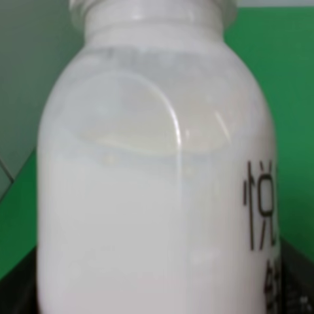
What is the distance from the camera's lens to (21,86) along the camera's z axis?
46.6 centimetres

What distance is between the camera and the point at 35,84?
0.488m

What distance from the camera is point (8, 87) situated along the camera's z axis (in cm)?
44.7

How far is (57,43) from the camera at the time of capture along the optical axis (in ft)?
1.707

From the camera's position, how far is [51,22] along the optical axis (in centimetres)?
50.3

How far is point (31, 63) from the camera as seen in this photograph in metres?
0.480

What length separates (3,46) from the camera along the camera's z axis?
0.436 metres

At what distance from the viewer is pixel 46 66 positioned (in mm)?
505

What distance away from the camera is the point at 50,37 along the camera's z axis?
50.7cm

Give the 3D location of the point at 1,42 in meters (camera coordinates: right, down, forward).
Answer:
(-0.170, -0.126, 0.432)

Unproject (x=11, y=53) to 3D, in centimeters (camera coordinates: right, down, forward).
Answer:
(-16.6, -11.8, 44.9)
